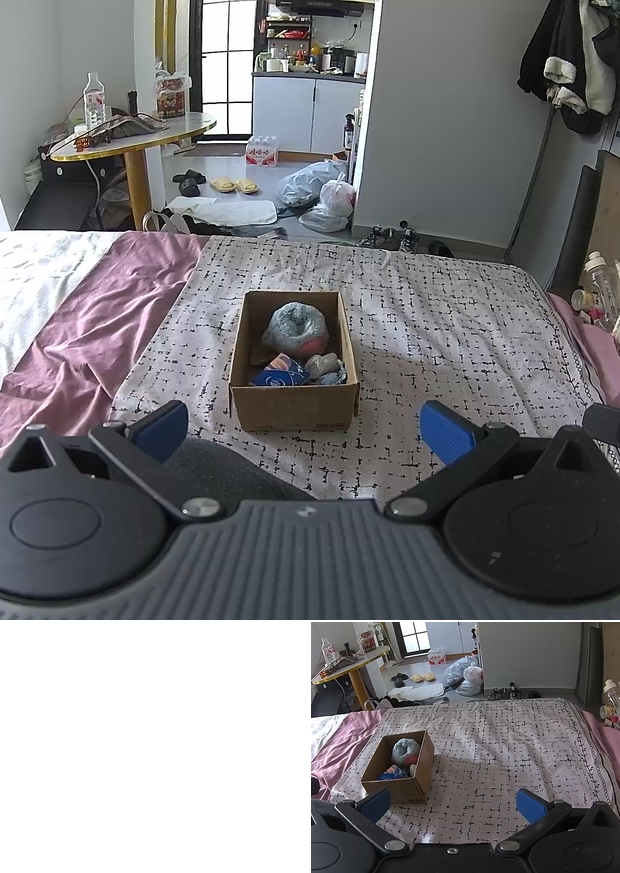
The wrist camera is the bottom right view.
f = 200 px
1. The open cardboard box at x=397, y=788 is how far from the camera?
42.2 centimeters
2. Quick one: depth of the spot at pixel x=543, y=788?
45.6 centimeters
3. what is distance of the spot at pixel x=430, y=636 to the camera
245.8 centimeters
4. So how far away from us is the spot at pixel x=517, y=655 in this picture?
147.6 centimeters
